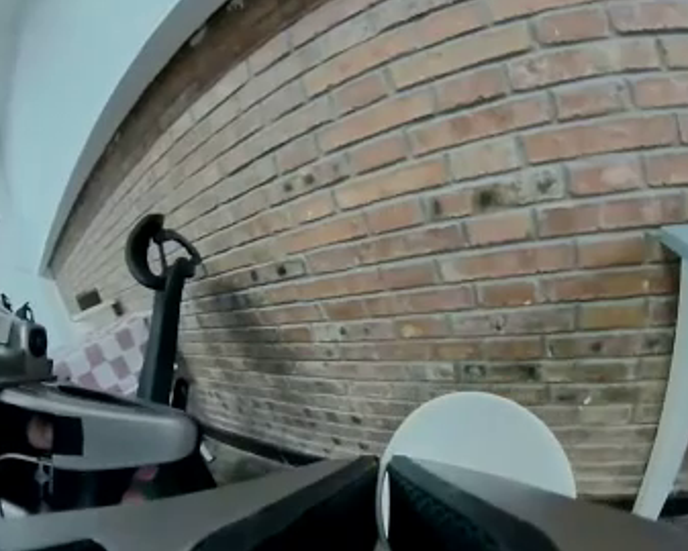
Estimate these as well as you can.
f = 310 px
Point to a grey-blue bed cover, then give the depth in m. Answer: no grey-blue bed cover visible
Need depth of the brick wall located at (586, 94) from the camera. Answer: 0.345 meters
